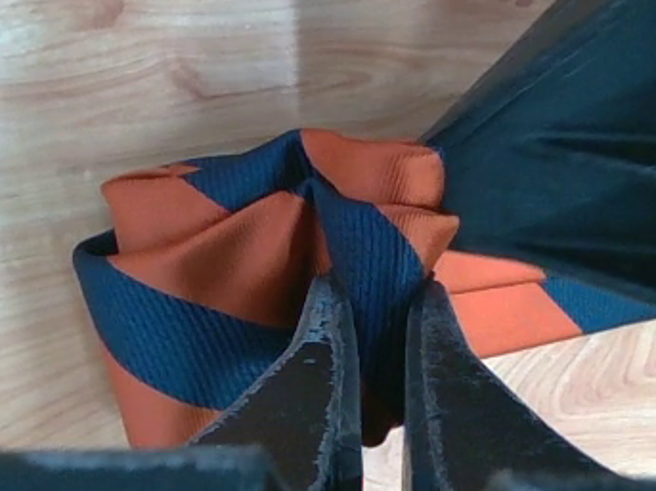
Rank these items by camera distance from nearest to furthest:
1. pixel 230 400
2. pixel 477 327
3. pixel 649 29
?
pixel 649 29 < pixel 230 400 < pixel 477 327

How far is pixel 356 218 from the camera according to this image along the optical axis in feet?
0.427

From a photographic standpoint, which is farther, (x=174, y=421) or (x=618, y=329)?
(x=618, y=329)

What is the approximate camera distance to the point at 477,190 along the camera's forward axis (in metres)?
0.141

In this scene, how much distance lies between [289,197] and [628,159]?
0.055 metres

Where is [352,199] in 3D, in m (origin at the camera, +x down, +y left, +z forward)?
(-0.008, -0.004, 0.135)

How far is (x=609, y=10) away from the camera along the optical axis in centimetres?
10.8

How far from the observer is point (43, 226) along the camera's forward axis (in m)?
0.158

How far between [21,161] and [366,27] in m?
0.071

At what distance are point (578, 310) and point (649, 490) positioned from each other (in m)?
0.170

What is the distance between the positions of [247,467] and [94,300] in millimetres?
121

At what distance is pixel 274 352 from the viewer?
0.146 m

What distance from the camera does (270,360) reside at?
0.146 metres

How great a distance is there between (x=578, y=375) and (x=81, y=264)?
126 mm

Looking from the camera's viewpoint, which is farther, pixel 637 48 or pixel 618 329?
pixel 618 329

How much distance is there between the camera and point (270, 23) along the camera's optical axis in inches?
6.37

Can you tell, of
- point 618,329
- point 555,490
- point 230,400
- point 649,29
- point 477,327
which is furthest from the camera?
point 618,329

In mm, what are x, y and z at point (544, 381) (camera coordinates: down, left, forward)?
(34, -55, 206)

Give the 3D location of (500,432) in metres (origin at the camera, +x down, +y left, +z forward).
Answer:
(0.019, -0.017, 0.082)

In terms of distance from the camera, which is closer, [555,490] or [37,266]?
[555,490]

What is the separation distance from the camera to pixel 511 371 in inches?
7.94

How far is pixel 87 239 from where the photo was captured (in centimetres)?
15.9

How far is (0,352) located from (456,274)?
0.092m
